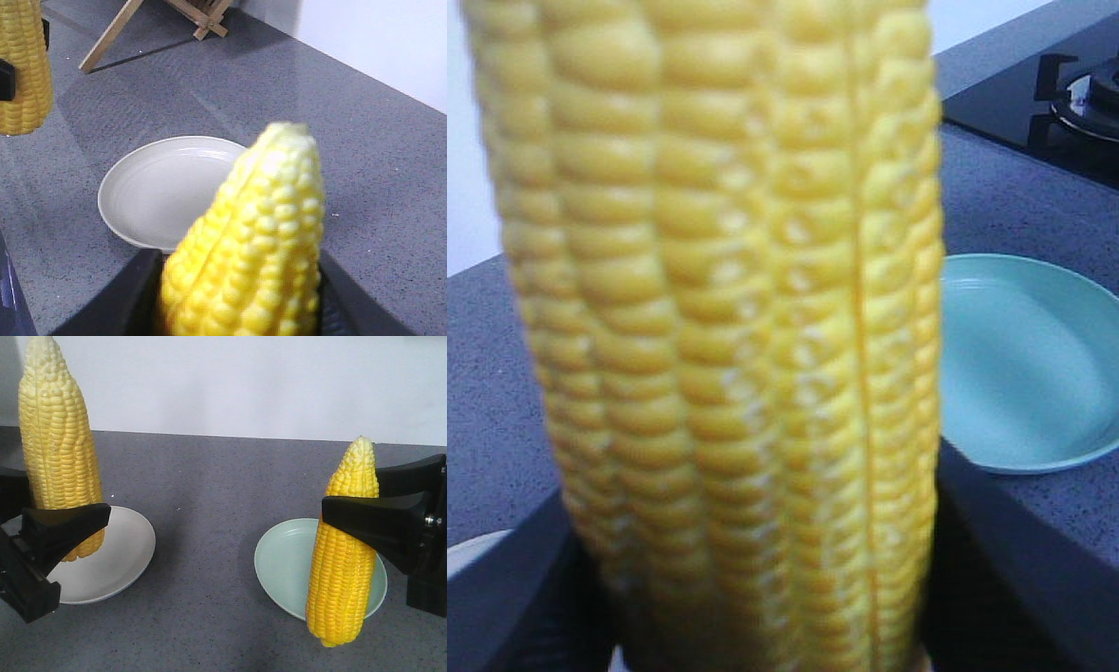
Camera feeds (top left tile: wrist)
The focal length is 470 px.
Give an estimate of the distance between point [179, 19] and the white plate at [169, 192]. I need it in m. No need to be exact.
Around 0.58 m
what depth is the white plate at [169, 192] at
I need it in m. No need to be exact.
Around 0.59 m
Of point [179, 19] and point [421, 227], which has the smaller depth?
Point [421, 227]
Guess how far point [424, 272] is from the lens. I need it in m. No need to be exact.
Around 0.49 m
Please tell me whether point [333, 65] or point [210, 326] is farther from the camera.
Point [333, 65]
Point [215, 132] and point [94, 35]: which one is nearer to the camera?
Point [215, 132]
